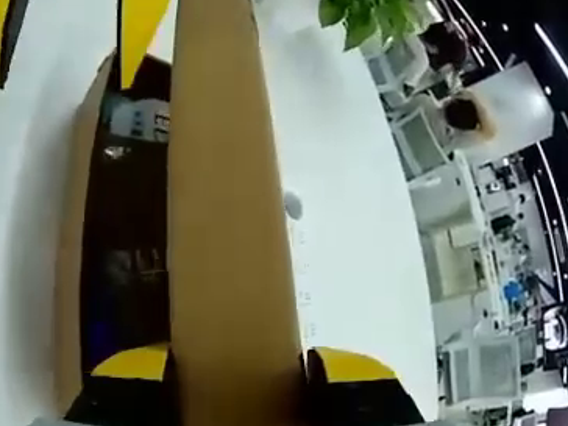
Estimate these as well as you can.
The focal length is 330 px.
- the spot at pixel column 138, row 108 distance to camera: 234 mm.
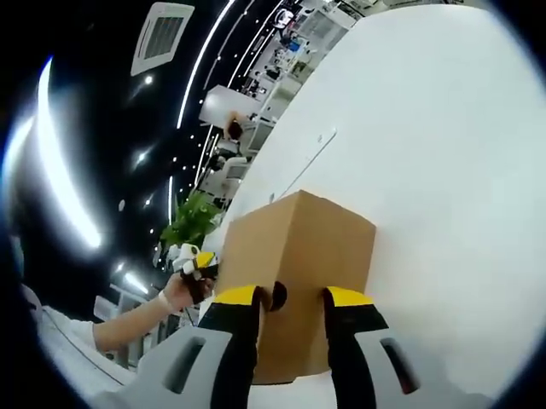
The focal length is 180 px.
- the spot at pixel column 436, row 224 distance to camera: 104 mm.
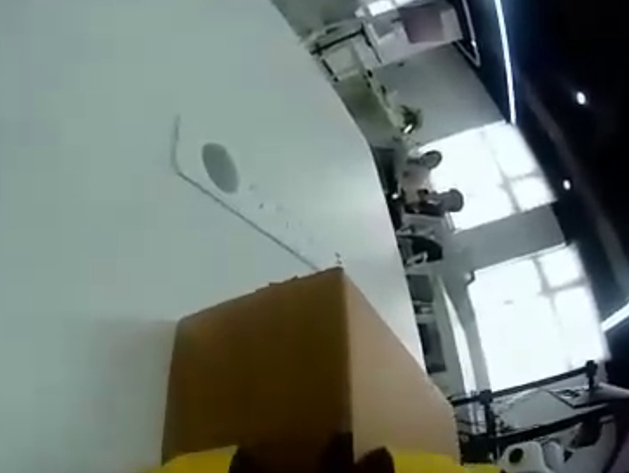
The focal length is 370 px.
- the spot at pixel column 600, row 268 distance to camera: 3797 mm.
